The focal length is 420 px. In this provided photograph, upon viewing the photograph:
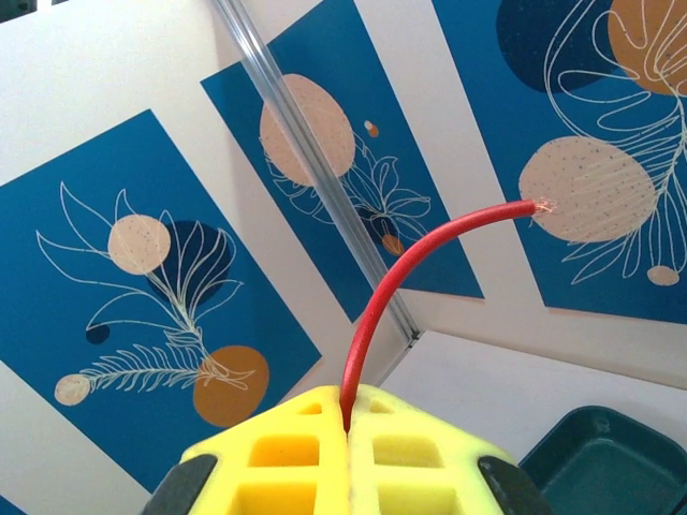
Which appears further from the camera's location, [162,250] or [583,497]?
[162,250]

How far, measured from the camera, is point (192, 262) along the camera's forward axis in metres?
0.782

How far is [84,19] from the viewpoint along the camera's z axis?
66.2cm

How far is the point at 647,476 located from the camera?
57.3cm

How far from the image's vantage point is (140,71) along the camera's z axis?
714 mm

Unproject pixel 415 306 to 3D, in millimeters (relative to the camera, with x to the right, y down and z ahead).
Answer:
(184, 121, 1045)

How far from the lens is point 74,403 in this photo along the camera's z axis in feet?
2.212

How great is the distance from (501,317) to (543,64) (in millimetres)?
498

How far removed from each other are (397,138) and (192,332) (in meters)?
0.514

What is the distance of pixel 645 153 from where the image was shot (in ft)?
1.608

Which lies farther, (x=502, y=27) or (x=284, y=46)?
(x=284, y=46)

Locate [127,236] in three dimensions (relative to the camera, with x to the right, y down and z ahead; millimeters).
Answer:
(-365, -36, 714)

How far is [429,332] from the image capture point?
1058 mm

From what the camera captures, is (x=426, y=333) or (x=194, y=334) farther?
(x=426, y=333)

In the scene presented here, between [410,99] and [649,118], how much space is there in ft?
1.066

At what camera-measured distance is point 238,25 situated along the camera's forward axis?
2.602 ft

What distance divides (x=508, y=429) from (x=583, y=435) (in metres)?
0.125

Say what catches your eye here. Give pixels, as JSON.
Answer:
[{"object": "red cable", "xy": [397, 280]}]
